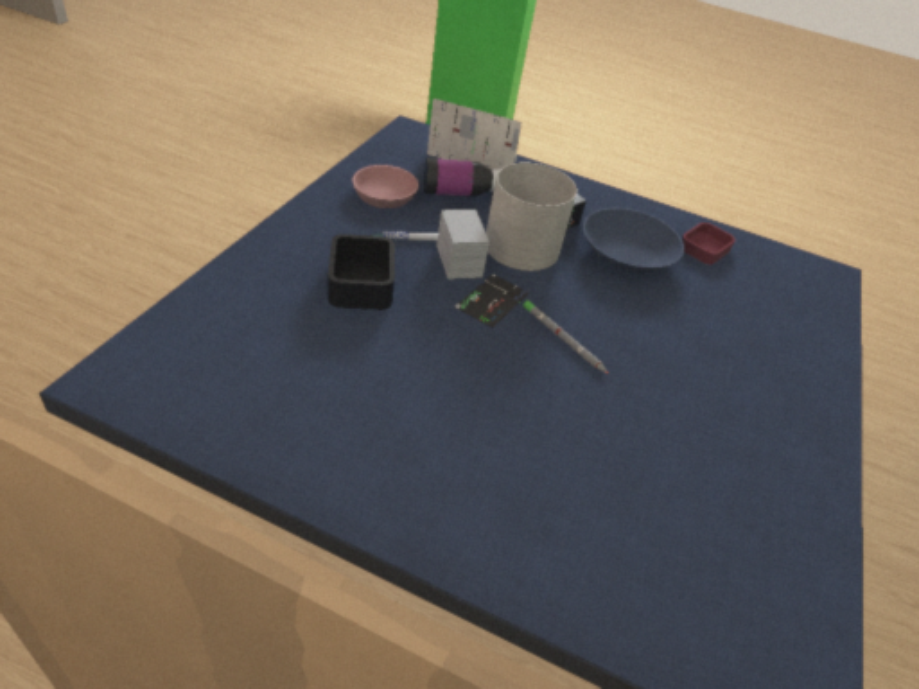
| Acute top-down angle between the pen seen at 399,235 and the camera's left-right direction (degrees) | 8° |
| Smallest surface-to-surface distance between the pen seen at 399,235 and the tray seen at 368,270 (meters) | 0.043 metres |
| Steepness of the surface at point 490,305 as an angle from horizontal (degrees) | 0° |
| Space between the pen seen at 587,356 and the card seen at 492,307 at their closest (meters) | 0.008 metres |
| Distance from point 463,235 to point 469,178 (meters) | 0.166 metres |
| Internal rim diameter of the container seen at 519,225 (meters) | 0.098 metres |
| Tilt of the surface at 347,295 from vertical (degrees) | 0° |
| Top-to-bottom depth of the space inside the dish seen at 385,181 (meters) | 0.015 metres |
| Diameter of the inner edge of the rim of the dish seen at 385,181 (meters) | 0.084 metres |
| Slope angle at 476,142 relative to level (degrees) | 90° |
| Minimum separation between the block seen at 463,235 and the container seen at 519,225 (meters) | 0.020 metres |
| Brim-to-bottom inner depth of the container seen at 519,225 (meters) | 0.094 metres |
